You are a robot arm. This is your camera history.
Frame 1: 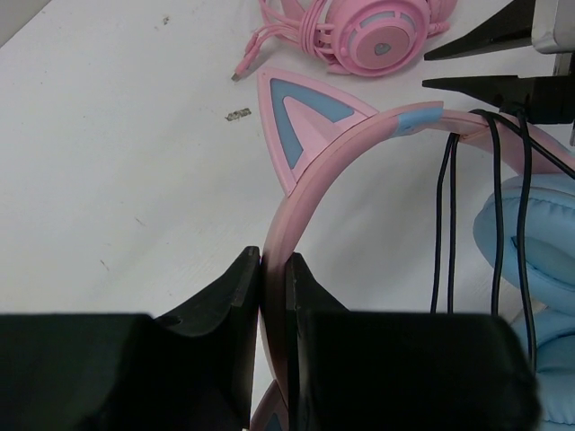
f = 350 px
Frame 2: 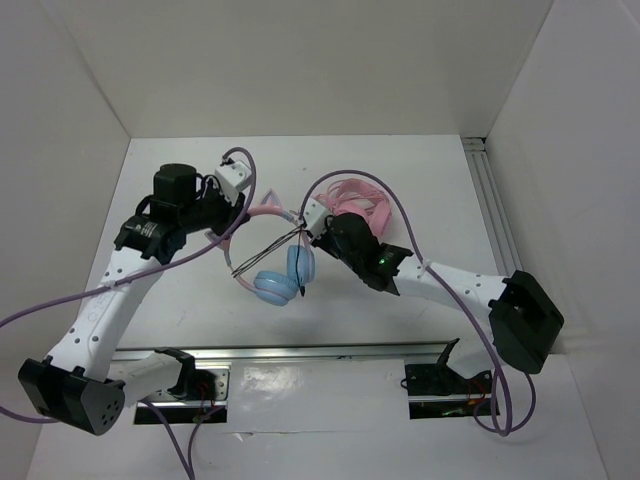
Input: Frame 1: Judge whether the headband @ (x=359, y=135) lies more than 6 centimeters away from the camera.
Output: yes
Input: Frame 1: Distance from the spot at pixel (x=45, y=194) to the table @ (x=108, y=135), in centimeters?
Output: 10.6
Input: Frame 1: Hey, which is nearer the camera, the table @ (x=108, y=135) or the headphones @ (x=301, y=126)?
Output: headphones
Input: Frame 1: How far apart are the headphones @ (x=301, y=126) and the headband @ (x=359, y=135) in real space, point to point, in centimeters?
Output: 2.3
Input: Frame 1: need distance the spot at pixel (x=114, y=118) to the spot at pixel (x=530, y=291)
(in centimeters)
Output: 46.1
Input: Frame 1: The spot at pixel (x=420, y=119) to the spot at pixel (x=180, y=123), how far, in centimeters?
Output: 35.0
